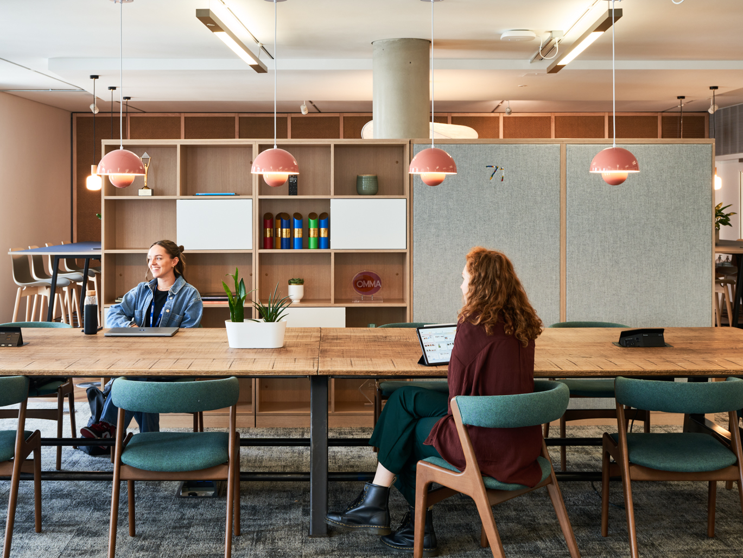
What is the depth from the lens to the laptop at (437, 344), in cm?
361.5
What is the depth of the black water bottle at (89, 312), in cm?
428.9
